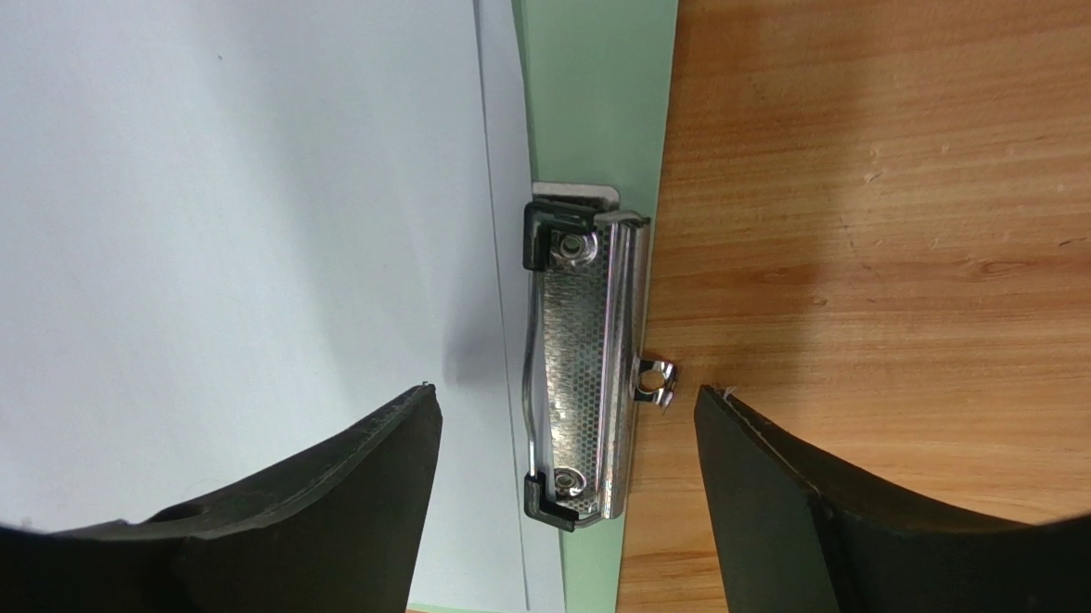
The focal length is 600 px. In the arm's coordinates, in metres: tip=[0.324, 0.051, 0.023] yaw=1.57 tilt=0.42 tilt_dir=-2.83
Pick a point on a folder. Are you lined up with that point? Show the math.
Folder: pixel (595, 83)
Going straight down, the gripper lands at: (564, 400)
Gap right in the image ≈ 0.007 m
Gap up in the image ≈ 0.073 m
Image right, in the arm's axes = (cos(yaw), sin(yaw)) = (cos(1.57), sin(1.57)) = (0.001, 1.000)
Image up, in the arm's axes = (-sin(yaw), cos(yaw)) = (-1.000, 0.001)
Move = gap right · image right + gap up · image up = 0.007 · (0.001, 1.000) + 0.073 · (-1.000, 0.001) = (-0.073, 0.007) m
Goal = tip + move = (0.324, 0.051) + (-0.073, 0.007) = (0.251, 0.058) m
Distance to move = √((-0.073)² + 0.007²) = 0.073 m
Lined up (within 0.02 m)? 0.073 ≥ 0.02, so no
